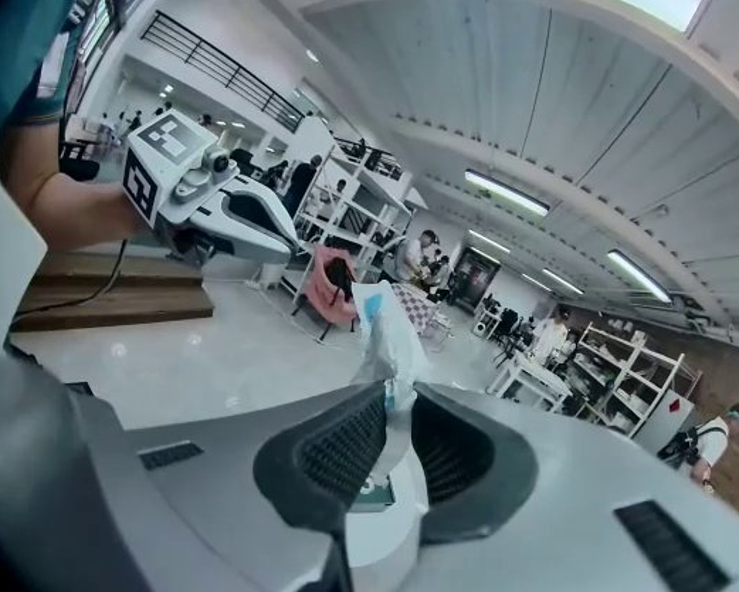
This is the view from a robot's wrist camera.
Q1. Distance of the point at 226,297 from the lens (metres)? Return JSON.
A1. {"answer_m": 2.176}

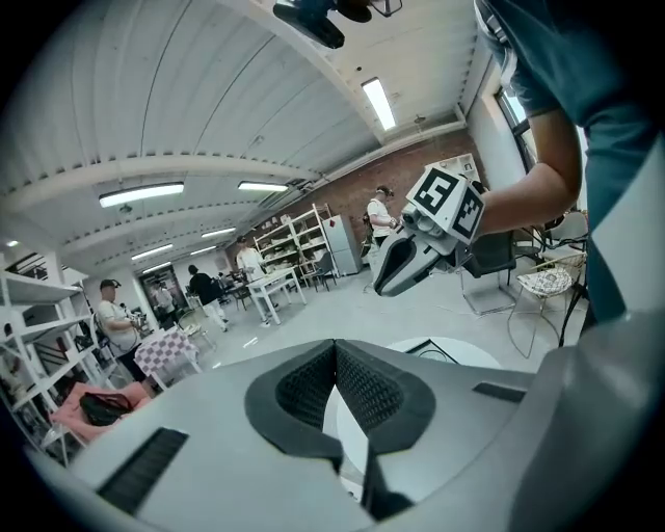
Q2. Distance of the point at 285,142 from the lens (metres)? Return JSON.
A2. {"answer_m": 2.298}

